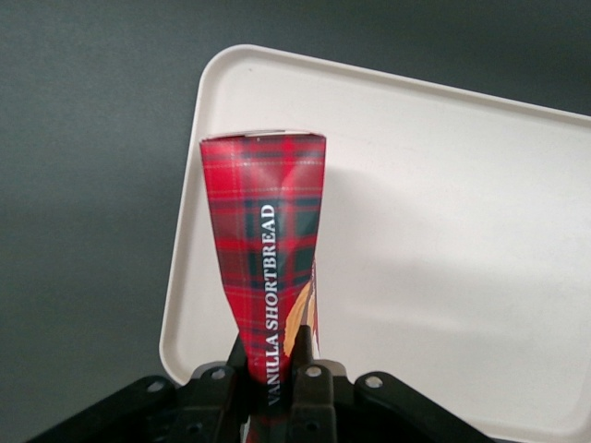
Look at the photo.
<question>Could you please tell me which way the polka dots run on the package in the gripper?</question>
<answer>The package actually has a plaid pattern rather than polka dots.</answer>
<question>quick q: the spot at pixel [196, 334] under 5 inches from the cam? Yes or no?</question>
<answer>No.</answer>
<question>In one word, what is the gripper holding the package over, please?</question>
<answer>Tray</answer>
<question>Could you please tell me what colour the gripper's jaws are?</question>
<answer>The gripper's jaws are black.</answer>
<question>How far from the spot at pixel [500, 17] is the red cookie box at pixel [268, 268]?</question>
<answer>It's about 11.4 inches.</answer>
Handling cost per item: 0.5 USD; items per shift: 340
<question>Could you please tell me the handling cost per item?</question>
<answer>0.5 USD per item</answer>
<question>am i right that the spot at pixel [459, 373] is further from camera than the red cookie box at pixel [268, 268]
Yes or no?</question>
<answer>Yes.</answer>
